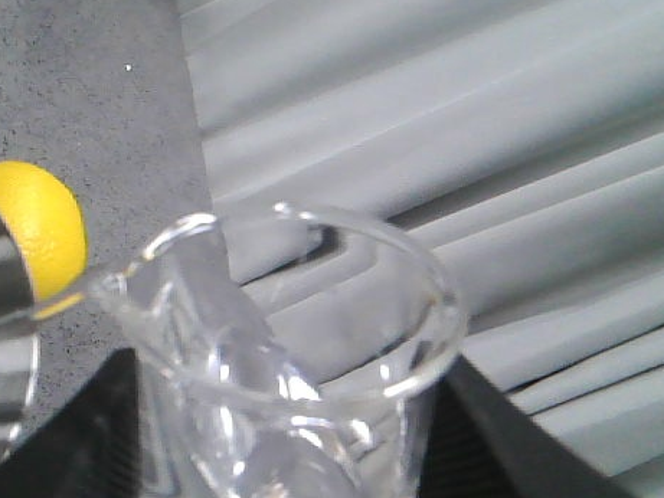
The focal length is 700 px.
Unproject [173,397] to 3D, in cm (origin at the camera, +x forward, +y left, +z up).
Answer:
(9.7, 2.2, -2.0)

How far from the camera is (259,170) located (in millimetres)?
748

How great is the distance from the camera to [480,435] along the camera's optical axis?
0.09 metres

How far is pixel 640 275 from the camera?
591mm

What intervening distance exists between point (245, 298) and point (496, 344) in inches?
18.84

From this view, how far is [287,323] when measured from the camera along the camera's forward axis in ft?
0.47

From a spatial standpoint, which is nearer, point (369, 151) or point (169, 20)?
point (369, 151)

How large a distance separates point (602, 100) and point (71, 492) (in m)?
0.63

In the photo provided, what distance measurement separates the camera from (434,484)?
0.11 metres

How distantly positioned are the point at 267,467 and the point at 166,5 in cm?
81.7

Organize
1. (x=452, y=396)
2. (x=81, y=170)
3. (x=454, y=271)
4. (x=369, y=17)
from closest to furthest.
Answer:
(x=452, y=396)
(x=81, y=170)
(x=454, y=271)
(x=369, y=17)

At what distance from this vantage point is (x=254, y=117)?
78.5cm

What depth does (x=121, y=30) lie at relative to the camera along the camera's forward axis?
674 millimetres

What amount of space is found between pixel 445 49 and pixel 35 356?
2.273 ft

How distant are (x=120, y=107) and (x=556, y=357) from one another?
0.42 meters

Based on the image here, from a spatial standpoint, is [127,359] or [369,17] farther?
[369,17]

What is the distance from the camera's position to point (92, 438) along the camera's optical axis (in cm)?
8.5

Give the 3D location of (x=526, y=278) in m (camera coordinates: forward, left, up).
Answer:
(0.613, -0.164, -0.024)

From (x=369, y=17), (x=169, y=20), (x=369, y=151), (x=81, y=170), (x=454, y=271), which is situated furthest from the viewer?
(x=169, y=20)

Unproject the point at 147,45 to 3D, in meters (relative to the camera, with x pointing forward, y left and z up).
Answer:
(0.724, 0.194, 0.215)

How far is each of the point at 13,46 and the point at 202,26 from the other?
369 mm

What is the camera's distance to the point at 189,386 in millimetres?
91

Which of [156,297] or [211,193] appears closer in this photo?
[156,297]
